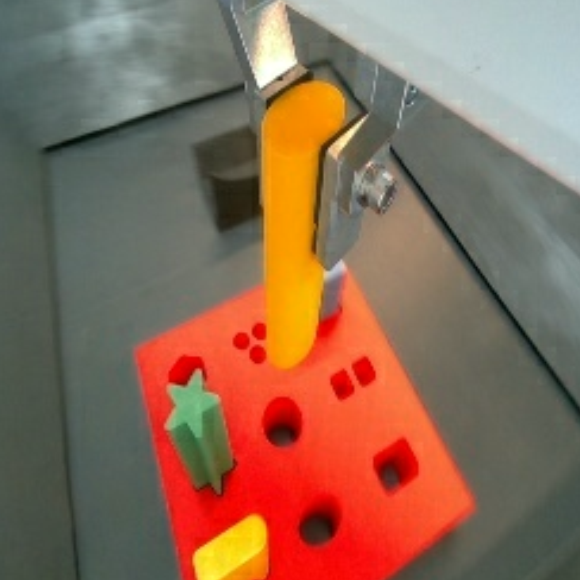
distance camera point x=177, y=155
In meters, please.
Roughly 0.568 meters

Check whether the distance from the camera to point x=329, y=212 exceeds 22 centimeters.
Nope

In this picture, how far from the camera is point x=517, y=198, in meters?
Roughly 0.459 meters

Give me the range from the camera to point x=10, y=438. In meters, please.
Roughly 0.324 meters

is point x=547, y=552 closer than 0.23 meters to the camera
Nope

